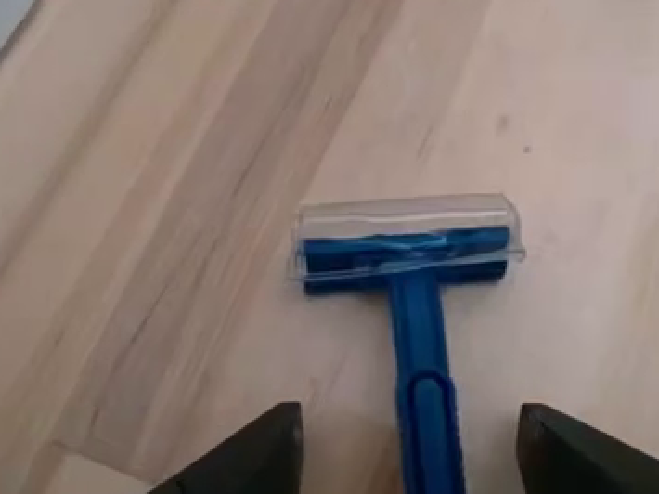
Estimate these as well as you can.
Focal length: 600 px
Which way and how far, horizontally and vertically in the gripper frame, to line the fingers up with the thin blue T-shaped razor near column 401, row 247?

left by 2 mm, then up by 31 mm

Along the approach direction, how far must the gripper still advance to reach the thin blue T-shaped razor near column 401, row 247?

15 mm

